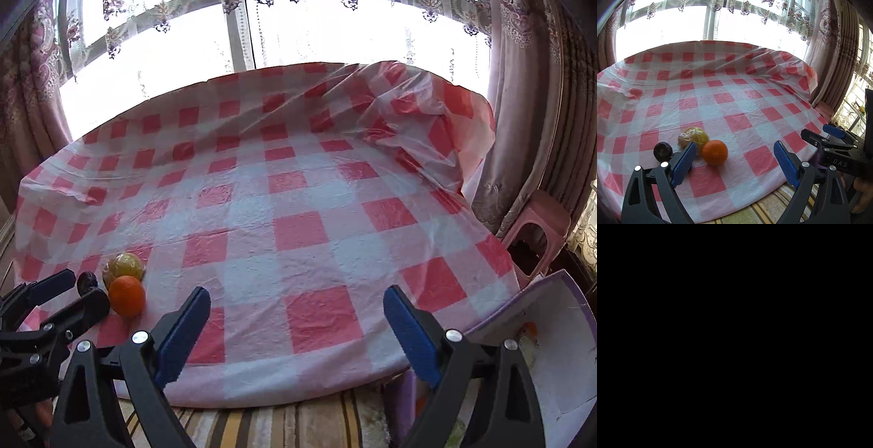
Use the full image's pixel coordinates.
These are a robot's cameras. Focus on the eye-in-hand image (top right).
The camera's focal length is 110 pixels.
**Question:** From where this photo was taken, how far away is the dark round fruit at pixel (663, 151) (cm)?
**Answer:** 15.0 cm

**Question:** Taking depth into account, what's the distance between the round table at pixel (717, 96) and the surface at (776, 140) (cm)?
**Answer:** 22.4 cm

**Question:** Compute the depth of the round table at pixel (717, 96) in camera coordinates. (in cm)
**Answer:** 34.3 cm

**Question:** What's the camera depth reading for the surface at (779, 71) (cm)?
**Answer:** 47.6 cm

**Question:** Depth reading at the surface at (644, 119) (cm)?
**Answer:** 21.8 cm

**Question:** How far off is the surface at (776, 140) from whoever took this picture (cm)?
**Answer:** 23.6 cm

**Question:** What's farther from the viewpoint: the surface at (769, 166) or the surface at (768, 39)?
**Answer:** The surface at (768, 39)

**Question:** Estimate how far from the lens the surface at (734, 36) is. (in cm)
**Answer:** 55.5 cm

